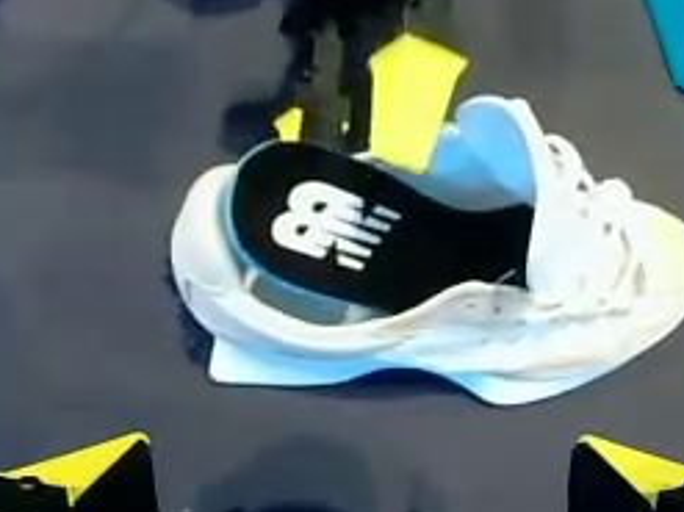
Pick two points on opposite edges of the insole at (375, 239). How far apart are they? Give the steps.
True size ≈ 5.3 cm
Edge pixels: (358, 303), (393, 177)
Apparent size = √((393 - 358)² + (303 - 177)²) = 131 px
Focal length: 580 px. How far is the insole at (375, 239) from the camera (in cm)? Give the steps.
Depth = focal length × true size / apparent size = 580 × 5.3 / 131 = 23.5 cm
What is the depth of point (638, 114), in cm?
40.3
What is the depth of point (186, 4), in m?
0.411
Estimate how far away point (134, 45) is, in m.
0.390
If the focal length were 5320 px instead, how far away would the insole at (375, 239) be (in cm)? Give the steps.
Depth = focal length × true size / apparent size = 5320 × 5.3 / 131 = 215.2 cm
